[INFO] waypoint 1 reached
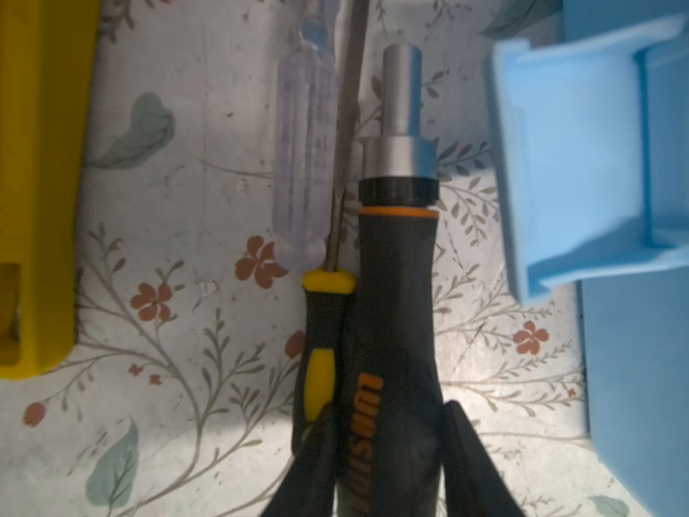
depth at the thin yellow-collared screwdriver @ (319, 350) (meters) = 0.095
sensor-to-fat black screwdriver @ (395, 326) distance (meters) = 0.083
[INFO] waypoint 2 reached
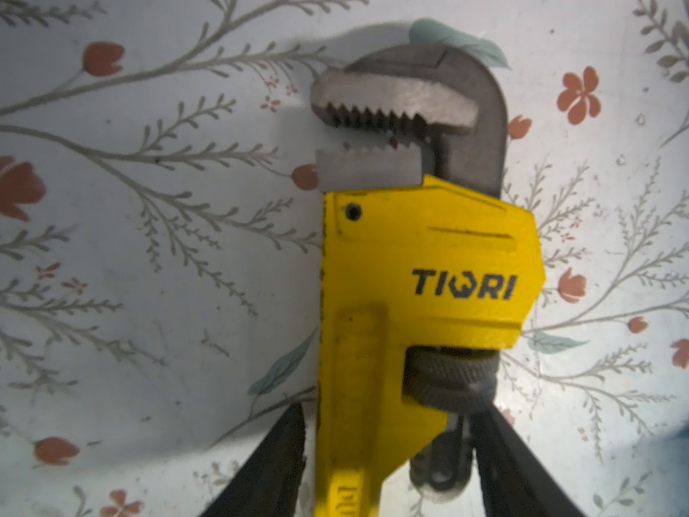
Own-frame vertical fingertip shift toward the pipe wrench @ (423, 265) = up
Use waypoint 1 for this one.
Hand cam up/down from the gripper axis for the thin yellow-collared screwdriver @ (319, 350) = up
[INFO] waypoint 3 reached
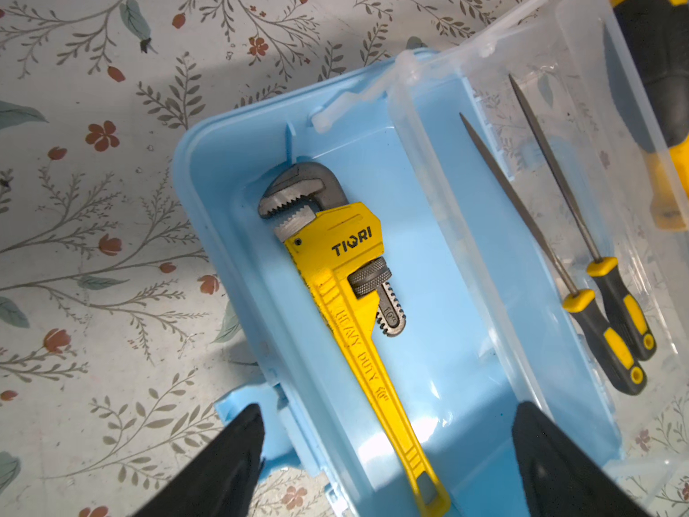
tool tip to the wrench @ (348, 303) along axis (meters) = 0.099
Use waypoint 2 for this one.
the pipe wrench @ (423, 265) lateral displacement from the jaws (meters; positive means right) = +0.010
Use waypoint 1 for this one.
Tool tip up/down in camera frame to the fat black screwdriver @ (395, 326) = up
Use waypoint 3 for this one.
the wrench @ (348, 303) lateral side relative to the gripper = left
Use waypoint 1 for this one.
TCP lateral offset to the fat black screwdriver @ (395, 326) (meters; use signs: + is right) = +0.003
